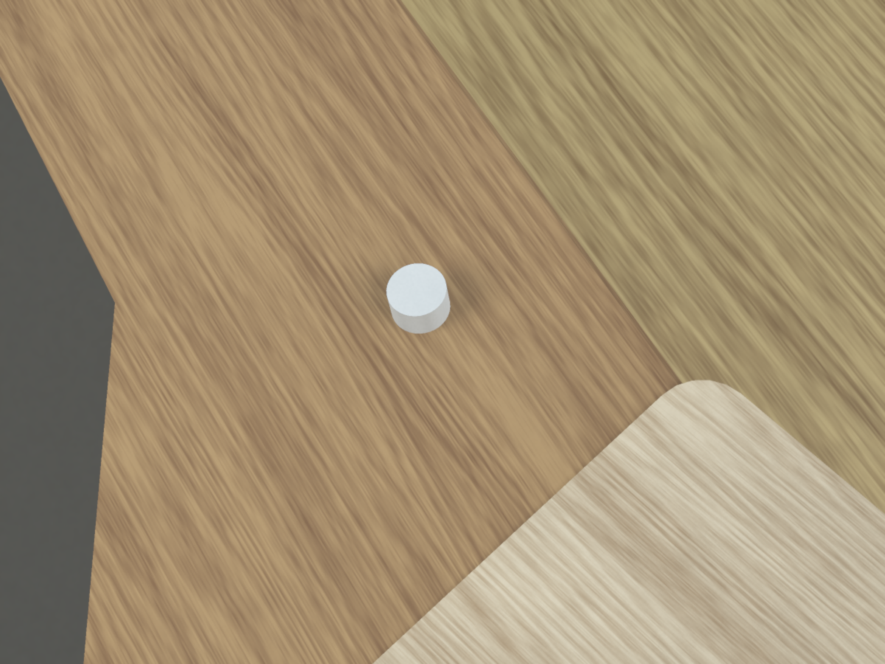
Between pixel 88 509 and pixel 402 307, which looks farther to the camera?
pixel 402 307

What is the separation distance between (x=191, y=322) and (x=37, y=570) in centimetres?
23.5

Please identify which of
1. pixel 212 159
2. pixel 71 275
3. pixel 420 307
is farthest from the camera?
pixel 212 159

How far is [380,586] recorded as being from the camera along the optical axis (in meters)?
0.602

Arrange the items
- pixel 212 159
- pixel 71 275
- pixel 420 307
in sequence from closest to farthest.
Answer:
pixel 71 275 → pixel 420 307 → pixel 212 159

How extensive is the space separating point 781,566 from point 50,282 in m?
0.250

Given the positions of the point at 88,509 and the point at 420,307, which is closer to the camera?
the point at 88,509

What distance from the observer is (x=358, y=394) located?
634mm

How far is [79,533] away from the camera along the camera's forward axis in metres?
0.457

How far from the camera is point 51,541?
0.435 meters

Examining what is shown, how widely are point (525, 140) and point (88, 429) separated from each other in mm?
1183

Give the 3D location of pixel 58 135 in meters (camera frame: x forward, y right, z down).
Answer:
(0.693, -0.132, -0.068)

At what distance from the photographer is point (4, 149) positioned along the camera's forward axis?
0.415m

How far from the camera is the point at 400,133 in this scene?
0.679 m

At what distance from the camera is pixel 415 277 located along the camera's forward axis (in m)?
0.638

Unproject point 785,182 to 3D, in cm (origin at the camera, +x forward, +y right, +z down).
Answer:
(158.5, 27.0, -11.8)

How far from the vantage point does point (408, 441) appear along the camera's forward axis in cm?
62.4

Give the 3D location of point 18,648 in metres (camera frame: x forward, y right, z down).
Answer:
(0.408, -0.086, 0.064)

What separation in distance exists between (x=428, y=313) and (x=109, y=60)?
162mm

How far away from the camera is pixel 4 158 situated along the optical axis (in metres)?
0.416

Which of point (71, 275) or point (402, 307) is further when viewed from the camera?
point (402, 307)

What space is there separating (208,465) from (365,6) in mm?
181

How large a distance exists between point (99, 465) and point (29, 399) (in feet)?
0.186
